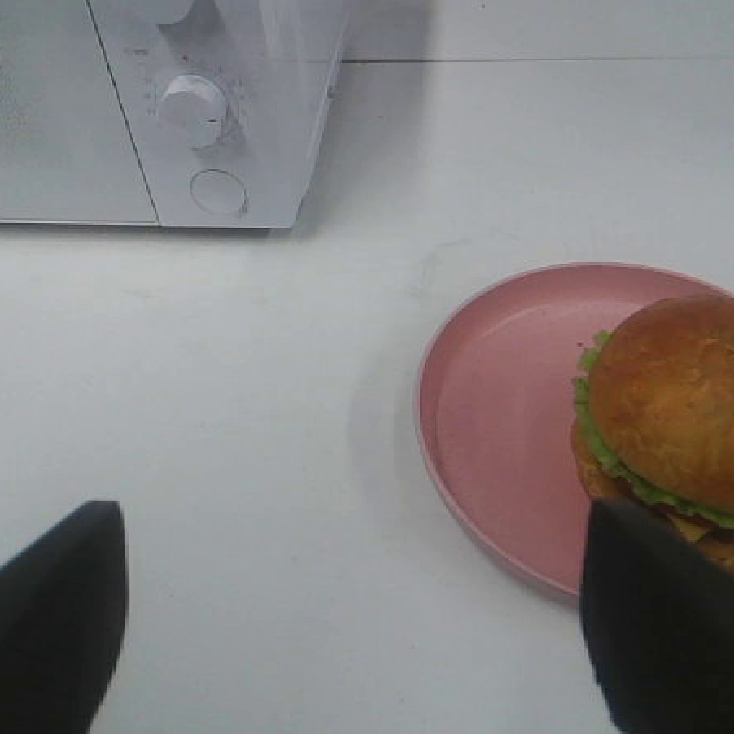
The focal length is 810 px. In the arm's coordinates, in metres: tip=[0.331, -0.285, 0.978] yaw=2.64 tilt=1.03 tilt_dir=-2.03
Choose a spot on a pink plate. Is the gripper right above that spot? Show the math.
Pink plate: pixel (485, 394)
Spot straight below the gripper: below the image
Gap right in the image ≈ 0.061 m
Gap up in the image ≈ 0.201 m
Image right, in the arm's axes = (cos(yaw), sin(yaw)) = (cos(2.64), sin(2.64)) = (-0.877, 0.481)
Image up, in the arm's axes = (-sin(yaw), cos(yaw)) = (-0.481, -0.877)
Move = gap right × image right + gap up × image up = 0.061 × (-0.877, 0.481) + 0.201 × (-0.481, -0.877) = (-0.150, -0.147) m
Target = tip + move = (0.331, -0.285) + (-0.150, -0.147) = (0.181, -0.432) m
Length of the move = √((-0.150)² + (-0.147)²) = 0.210 m
Lined up (within 0.02 m)? 0.210 ≥ 0.02, so no
